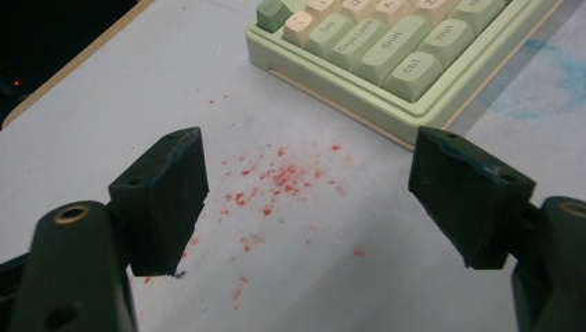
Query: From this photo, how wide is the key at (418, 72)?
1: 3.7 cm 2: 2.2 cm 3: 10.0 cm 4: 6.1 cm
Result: 2
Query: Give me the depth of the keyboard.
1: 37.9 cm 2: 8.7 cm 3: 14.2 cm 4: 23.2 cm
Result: 3
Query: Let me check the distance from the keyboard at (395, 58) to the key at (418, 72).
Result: 1.5 cm.
